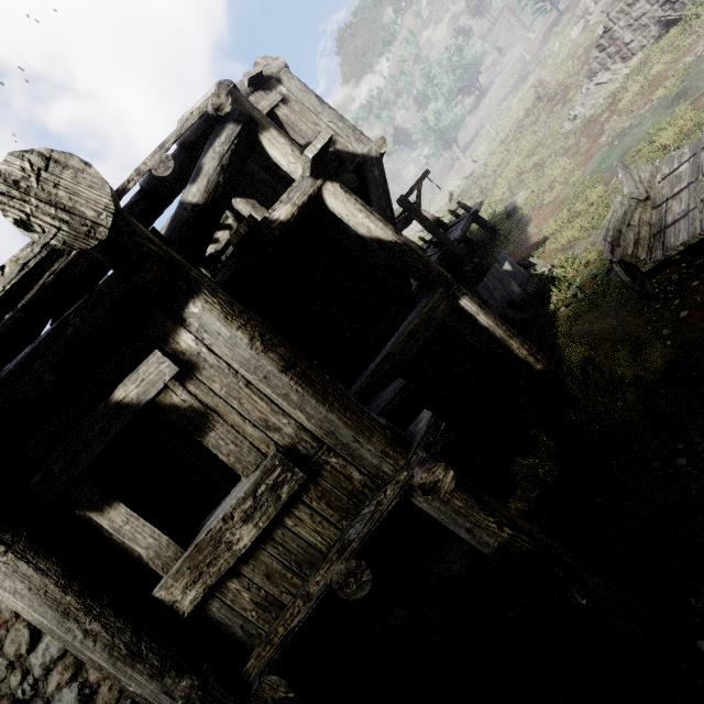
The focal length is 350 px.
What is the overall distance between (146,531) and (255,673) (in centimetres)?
136

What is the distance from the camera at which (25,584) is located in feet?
7.73

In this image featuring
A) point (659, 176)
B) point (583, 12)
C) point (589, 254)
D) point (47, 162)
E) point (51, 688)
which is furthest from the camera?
point (583, 12)

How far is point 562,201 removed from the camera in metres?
12.4

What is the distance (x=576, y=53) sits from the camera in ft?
71.2

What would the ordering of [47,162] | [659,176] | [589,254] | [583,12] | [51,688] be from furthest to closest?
1. [583,12]
2. [589,254]
3. [659,176]
4. [51,688]
5. [47,162]

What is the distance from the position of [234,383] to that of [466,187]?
30.1 metres

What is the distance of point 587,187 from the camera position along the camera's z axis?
11070 mm

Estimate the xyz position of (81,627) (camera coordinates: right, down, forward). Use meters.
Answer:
(-1.84, 1.88, 2.40)

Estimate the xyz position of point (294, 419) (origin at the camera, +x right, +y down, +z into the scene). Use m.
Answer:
(-0.47, 0.56, 2.89)

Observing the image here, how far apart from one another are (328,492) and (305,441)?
0.47m

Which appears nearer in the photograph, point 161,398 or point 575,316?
point 161,398

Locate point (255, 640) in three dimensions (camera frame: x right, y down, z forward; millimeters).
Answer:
(-768, 2304, 2809)

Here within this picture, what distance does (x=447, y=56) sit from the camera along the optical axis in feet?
256

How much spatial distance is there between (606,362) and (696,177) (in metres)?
3.00

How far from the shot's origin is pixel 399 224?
2133cm

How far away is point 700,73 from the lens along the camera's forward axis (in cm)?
938

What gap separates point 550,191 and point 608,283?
932 cm

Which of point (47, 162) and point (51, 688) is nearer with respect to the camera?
point (47, 162)

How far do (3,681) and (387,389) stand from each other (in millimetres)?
4119

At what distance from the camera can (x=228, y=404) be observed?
9.25 ft

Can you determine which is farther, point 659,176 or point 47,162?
point 659,176

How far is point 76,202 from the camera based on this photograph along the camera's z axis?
2064 mm
